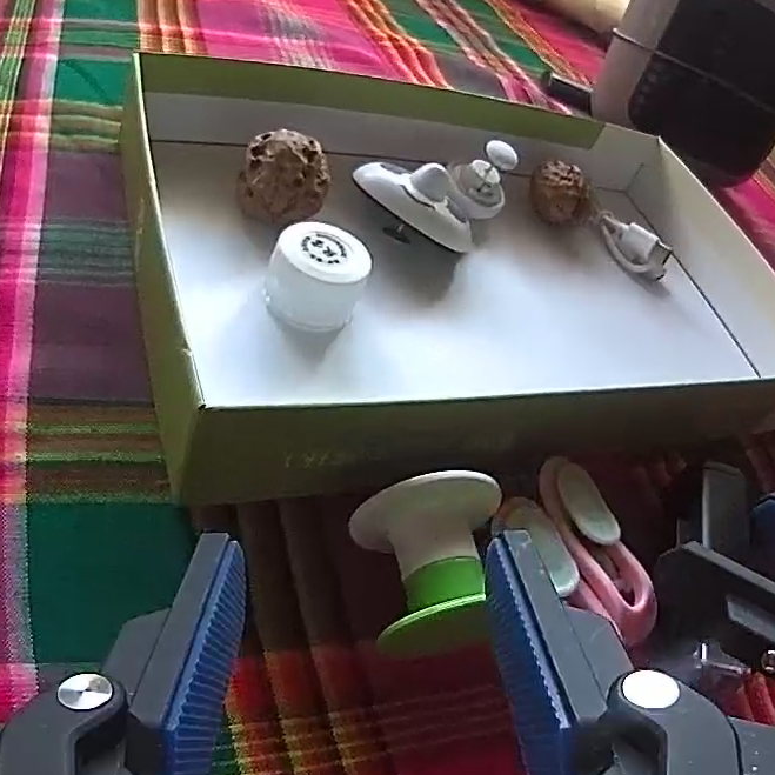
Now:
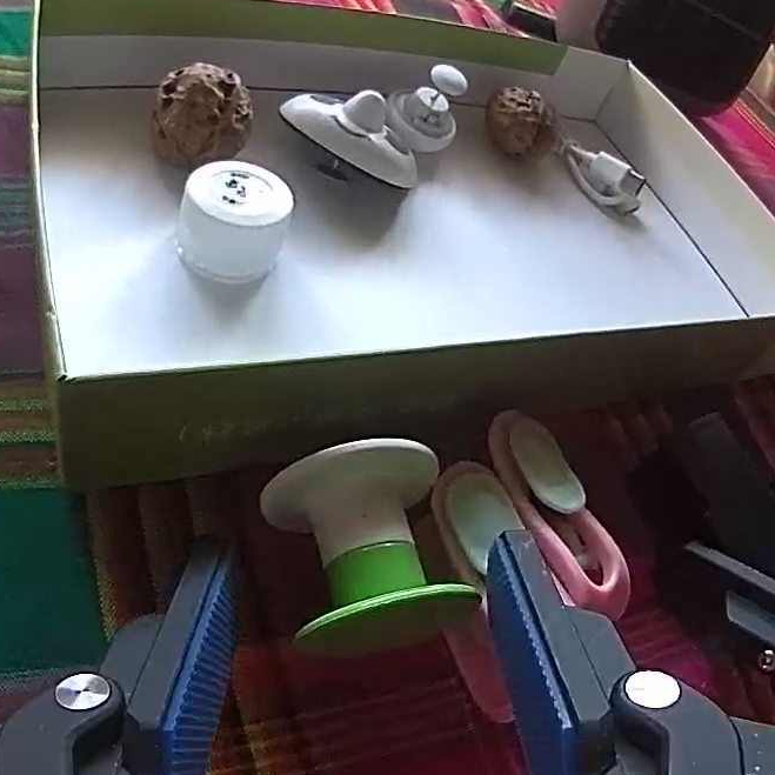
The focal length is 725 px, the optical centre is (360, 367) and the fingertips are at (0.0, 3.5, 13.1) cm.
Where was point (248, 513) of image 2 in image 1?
[332, 532]
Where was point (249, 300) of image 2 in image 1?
[328, 347]
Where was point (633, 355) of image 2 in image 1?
[658, 410]
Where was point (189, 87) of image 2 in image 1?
[277, 152]
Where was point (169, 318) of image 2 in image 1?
[263, 358]
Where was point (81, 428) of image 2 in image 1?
[205, 452]
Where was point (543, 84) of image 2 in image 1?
[582, 157]
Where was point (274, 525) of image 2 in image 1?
[360, 544]
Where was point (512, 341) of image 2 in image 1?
[557, 393]
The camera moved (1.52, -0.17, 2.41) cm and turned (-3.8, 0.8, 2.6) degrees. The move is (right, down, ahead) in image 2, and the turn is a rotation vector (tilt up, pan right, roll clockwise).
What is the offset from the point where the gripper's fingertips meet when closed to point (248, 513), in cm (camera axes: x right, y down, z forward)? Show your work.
In image 1: (332, 532)
Lens distortion: small
Without the rotation = (332, 532) rotated by (3.8, -0.8, -2.6) degrees = (329, 484)
Disparity in x = 329 - 248 = 81 px
Pixels from centre = 329 - 360 = -31 px
Depth = (focal length * move right - pixels from centre * move ahead) / disparity = (725 * 1.52 - (-31) * 2.41) / 81 = (1102 - (-74.71)) / 81 = 1176.71 / 81 = 14.5 cm
Right of the camera = (x - centre x) * depth / focal length = (248 - 360) * 14.5 / 725 = -2.2 cm
Down from the camera = (y - centre y) * depth / focal length = (513 - 367) * 14.5 / 725 = 2.9 cm
Offset = (right, down, depth) - fingertips = (-2.2, 2.9, 14.5) - (0.0, 3.5, 13.1) = (-2.2, -0.6, 1.4) cm
Between the fingers? maybe
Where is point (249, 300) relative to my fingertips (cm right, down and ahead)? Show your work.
In image 1: (328, 347)
Lens distortion: small
Without the rotation = (328, 347) rotated by (3.8, -0.8, -2.6) degrees = (316, 300)
Disparity in x = 316 - 249 = 67 px
Pixels from centre = 316 - 360 = -44 px
Depth = (focal length * move right - pixels from centre * move ahead) / disparity = (725 * 1.52 - (-44) * 2.41) / 67 = (1102 - (-106.04)) / 67 = 1208.04 / 67 = 18.0 cm
Right of the camera = (x - centre x) * depth / focal length = (249 - 360) * 18.0 / 725 = -2.8 cm
Down from the camera = (y - centre y) * depth / focal length = (300 - 367) * 18.0 / 725 = -1.7 cm
Offset = (right, down, depth) - fingertips = (-2.8, -1.7, 18.0) - (0.0, 3.5, 13.1) = (-2.8, -5.2, 4.9) cm
Between the fingers? no
